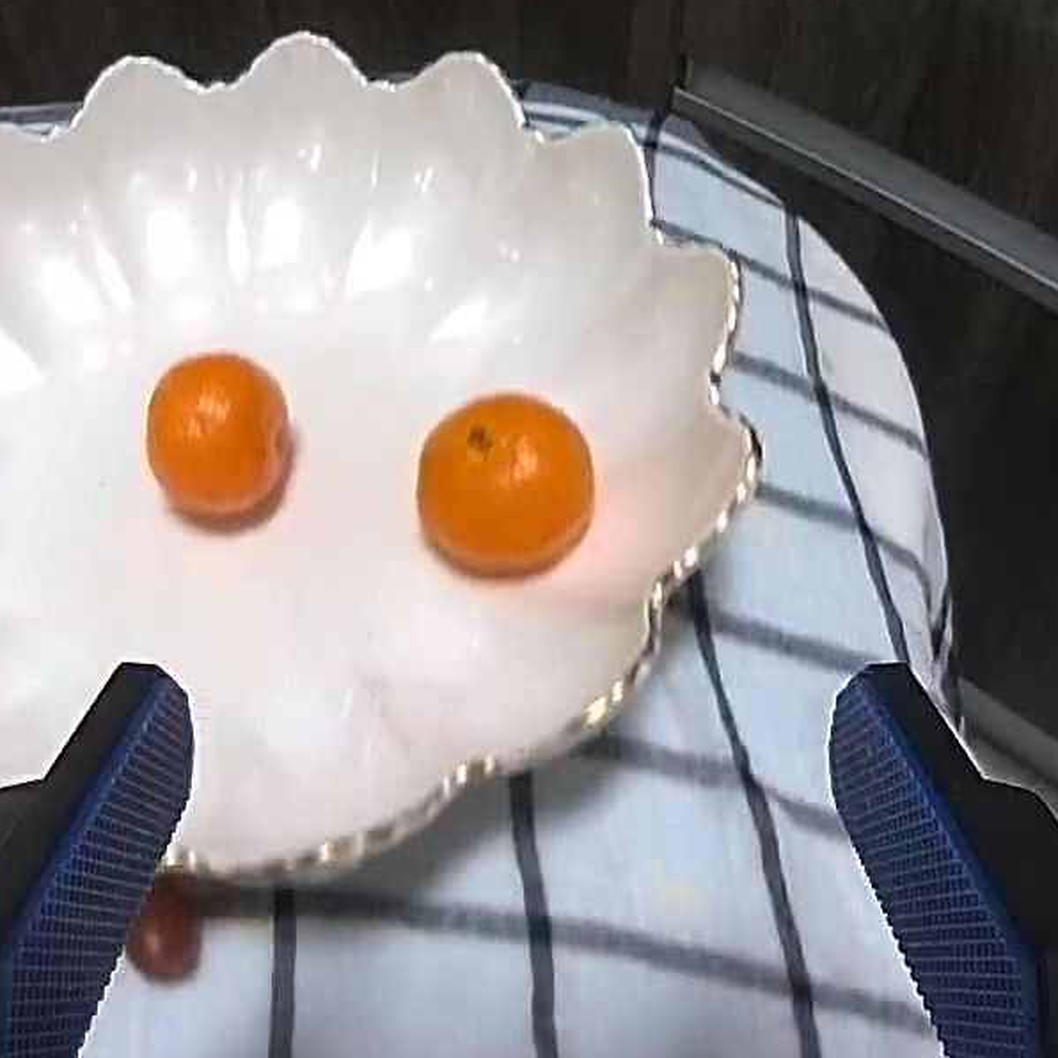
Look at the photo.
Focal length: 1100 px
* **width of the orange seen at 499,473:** 0.04 metres.
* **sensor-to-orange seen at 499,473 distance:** 0.27 metres.
